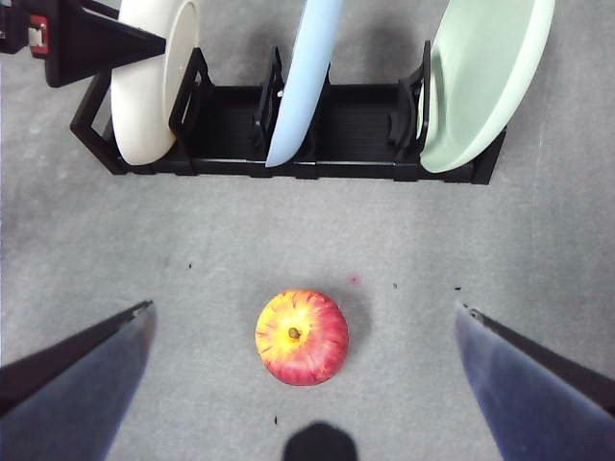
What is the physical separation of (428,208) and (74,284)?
0.351m

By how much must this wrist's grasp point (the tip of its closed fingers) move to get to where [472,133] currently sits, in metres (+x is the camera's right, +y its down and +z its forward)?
(0.116, -0.096, 0.187)

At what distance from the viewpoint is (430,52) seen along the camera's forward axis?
43.6 cm

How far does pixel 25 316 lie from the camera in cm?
41.7

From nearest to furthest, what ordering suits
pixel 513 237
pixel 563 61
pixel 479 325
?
pixel 479 325 → pixel 513 237 → pixel 563 61

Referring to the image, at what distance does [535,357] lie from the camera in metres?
0.098

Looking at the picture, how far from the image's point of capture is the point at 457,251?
391 mm

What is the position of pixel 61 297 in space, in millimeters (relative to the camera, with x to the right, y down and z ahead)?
(-246, 66, 422)

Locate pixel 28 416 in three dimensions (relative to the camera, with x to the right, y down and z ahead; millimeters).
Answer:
(-50, 33, 75)

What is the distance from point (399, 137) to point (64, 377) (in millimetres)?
391

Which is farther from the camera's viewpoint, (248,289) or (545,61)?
(545,61)

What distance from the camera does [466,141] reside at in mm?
327

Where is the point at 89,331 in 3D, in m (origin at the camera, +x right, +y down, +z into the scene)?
(-0.053, 0.024, 0.103)

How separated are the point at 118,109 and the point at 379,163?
0.761 ft

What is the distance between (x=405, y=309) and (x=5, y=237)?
423 mm

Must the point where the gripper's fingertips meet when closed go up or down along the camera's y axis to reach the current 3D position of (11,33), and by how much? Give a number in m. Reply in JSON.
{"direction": "up", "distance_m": 0.144}

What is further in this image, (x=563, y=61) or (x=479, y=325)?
(x=563, y=61)

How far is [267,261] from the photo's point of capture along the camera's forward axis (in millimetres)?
411

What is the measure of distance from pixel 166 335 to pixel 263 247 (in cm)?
11.8

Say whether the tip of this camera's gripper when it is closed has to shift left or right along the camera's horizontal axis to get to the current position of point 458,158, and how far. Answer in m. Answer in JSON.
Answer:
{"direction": "right", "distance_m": 0.110}

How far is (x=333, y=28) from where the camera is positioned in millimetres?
310

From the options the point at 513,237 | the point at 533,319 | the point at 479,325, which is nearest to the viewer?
the point at 479,325

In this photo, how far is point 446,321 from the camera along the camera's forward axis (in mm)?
364

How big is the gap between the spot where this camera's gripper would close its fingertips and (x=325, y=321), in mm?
184

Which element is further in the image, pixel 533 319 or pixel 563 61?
pixel 563 61

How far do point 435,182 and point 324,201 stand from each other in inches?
4.37

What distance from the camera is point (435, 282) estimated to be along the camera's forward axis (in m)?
0.380
